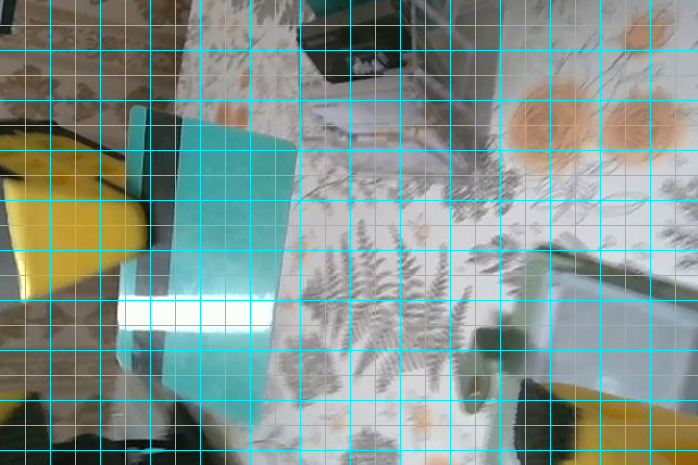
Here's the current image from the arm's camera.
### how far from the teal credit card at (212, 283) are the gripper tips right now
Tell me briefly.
Around 7.4 centimetres, I'd say.

